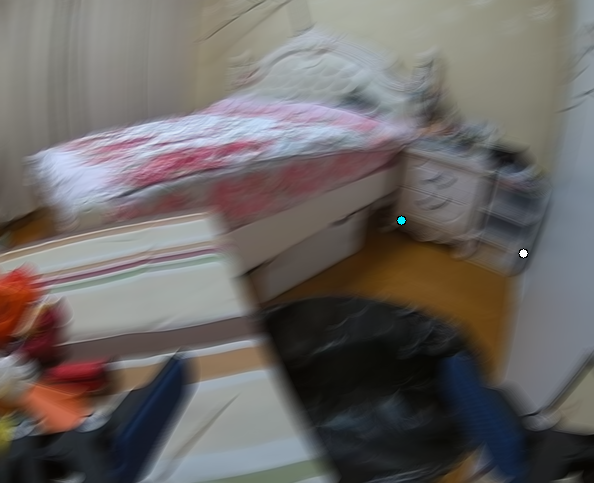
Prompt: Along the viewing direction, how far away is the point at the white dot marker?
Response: 1.39 m

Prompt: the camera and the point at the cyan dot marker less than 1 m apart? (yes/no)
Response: no

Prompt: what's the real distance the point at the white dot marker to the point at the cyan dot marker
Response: 0.77 m

